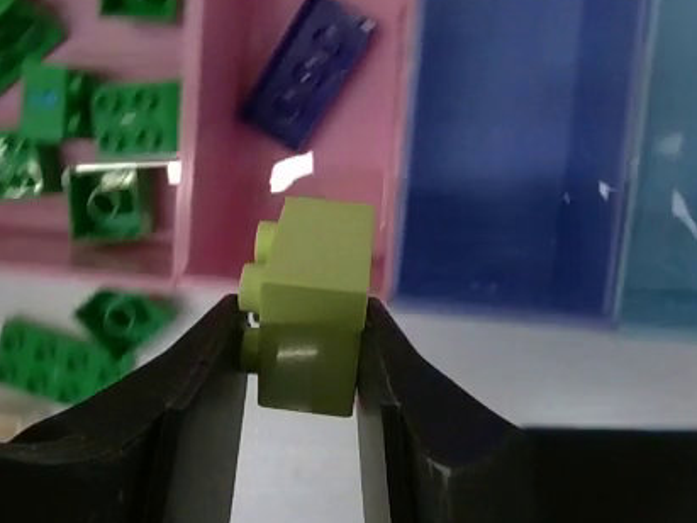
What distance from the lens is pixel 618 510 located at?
0.032 m

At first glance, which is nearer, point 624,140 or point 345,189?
point 624,140

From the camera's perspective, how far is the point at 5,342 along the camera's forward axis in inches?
12.07

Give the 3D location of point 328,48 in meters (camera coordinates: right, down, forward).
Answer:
(-0.009, -0.090, 0.275)

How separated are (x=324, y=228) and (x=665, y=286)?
206 mm

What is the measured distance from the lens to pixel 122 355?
292 mm

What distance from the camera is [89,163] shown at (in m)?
0.275

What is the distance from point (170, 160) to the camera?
0.284 metres

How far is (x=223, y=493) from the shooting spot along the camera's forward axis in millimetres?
110

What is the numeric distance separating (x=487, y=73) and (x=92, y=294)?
0.641ft

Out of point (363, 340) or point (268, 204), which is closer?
point (363, 340)

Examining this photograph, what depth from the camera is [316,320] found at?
0.419ft

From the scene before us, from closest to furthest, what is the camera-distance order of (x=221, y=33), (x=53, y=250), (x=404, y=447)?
1. (x=404, y=447)
2. (x=221, y=33)
3. (x=53, y=250)

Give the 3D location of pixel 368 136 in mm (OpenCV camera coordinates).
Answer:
(9, -54, 287)

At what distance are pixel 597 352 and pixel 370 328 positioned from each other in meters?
0.207

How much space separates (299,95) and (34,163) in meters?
0.117

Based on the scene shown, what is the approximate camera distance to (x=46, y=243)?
29.4 cm

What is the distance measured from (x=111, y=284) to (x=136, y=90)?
0.285 feet

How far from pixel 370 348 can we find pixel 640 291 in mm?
214

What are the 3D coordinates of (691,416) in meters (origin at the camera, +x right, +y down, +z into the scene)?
(0.151, 0.068, 0.300)

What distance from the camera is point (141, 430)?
0.075m

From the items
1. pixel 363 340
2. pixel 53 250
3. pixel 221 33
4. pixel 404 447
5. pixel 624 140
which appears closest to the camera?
pixel 404 447

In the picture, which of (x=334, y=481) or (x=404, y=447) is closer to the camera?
(x=404, y=447)
